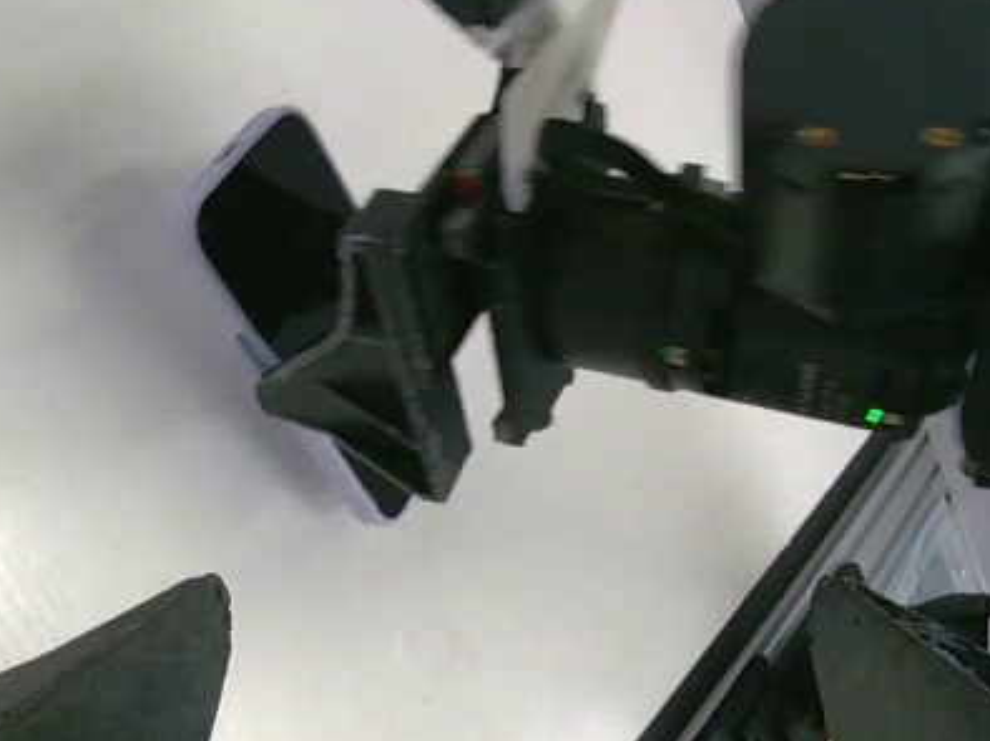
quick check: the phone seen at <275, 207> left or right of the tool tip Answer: left
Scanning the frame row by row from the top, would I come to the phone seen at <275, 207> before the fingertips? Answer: yes
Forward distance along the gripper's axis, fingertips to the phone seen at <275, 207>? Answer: 19.9 cm
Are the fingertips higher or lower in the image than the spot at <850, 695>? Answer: higher
